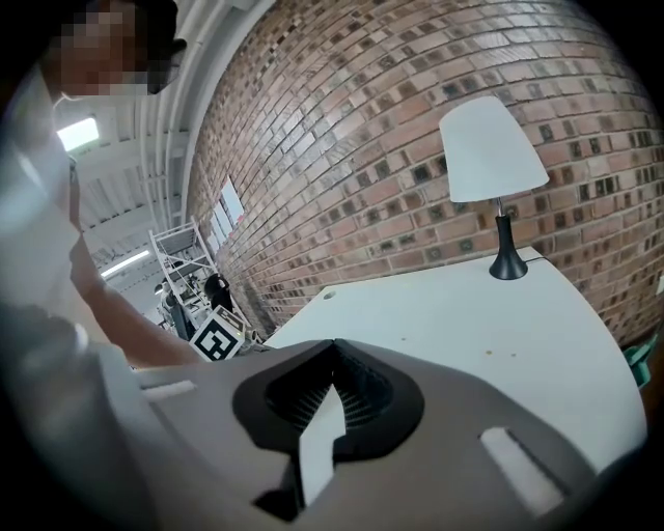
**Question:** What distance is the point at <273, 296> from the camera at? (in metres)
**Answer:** 1.185 m.

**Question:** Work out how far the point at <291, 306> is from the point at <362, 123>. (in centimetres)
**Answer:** Approximately 110.1 cm.

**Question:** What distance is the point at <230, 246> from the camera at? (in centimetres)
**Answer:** Depth: 128.8 cm.

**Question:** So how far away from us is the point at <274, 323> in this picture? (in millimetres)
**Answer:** Maybe 1458 mm.

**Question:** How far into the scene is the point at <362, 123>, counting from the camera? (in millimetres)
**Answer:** Around 386 mm.

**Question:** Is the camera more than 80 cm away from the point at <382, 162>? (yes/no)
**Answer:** No

